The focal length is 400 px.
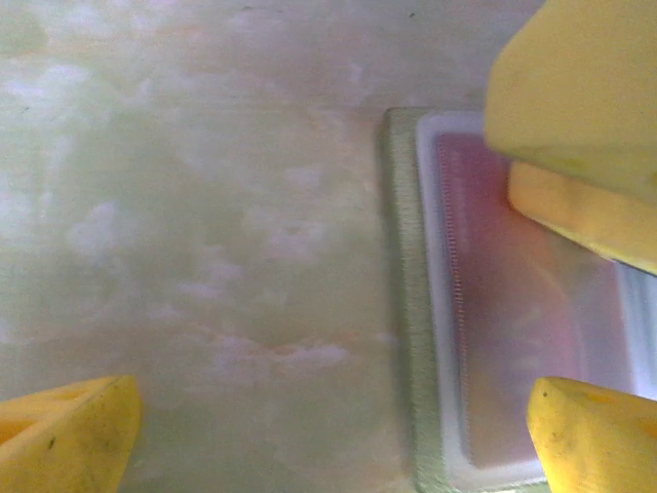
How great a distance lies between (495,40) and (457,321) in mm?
93

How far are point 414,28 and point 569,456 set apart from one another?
0.12 meters

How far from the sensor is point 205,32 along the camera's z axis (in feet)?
0.37

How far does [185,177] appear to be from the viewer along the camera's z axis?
4.19 inches

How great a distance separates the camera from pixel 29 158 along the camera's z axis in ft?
0.33

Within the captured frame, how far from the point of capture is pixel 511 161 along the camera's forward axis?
0.406 feet

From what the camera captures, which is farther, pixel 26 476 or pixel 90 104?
pixel 90 104

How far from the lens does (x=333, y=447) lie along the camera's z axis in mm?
104

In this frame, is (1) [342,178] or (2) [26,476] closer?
(2) [26,476]

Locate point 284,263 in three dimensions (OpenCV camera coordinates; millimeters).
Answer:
(-12, 5, 108)

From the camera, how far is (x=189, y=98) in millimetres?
110

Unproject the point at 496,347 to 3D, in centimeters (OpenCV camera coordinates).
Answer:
(4.8, 2.9, 11.5)

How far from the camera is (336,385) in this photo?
10.6cm

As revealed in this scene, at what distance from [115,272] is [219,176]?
0.117 ft

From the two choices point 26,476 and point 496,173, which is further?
point 496,173

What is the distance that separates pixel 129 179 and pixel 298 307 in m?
0.06

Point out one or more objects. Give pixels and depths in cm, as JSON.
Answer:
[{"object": "open card holder", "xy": [443, 308], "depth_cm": 11.4}, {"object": "red credit card", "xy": [513, 339], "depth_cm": 11.6}, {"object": "green table", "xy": [205, 205], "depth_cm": 10.7}]

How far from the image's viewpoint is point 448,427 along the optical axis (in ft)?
0.36
